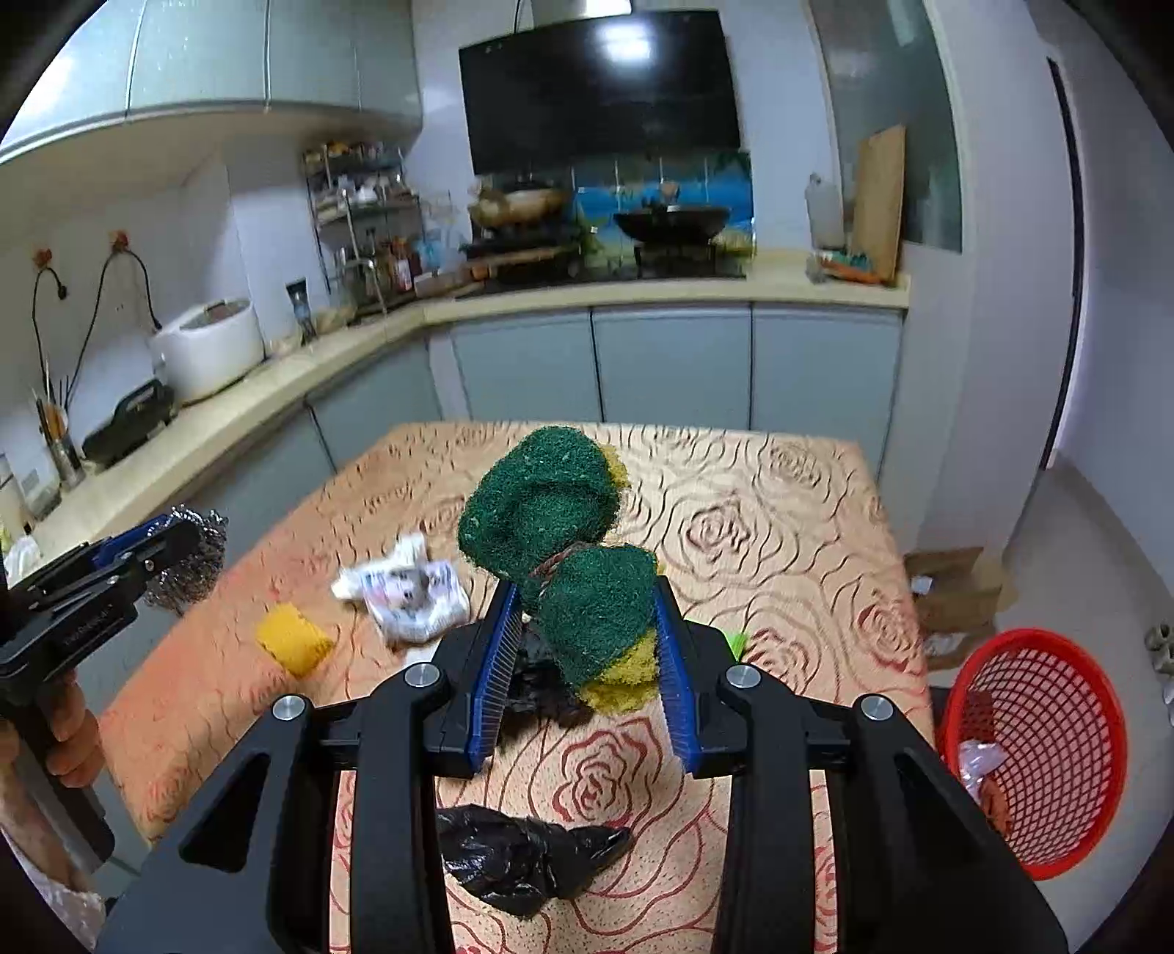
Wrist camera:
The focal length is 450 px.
Question: To pick up the green sponge at (596,601), how wide is it across?
Answer: roughly 34 mm

Question: Say how far the green sponge at (596,601) is from the yellow sponge at (287,634).
Answer: roughly 326 mm

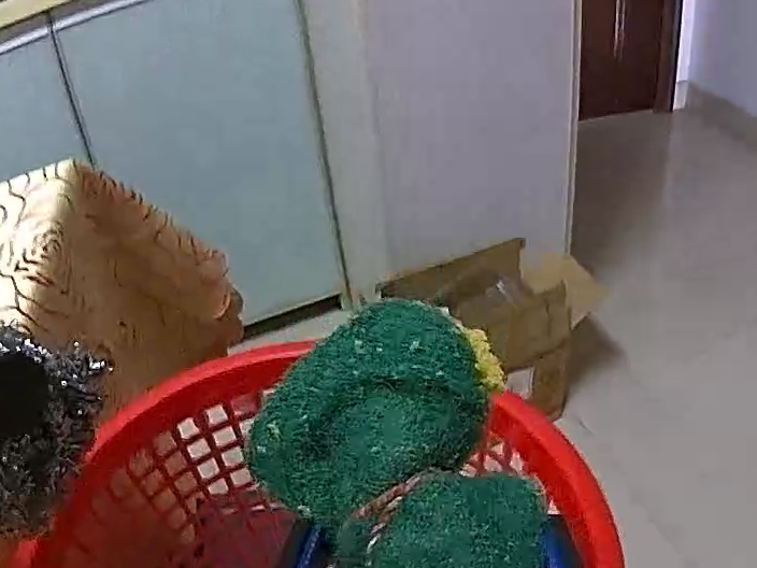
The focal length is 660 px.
Question: Say how far the red basket at (163,522) is from the green sponge at (390,400).
Answer: roughly 195 mm

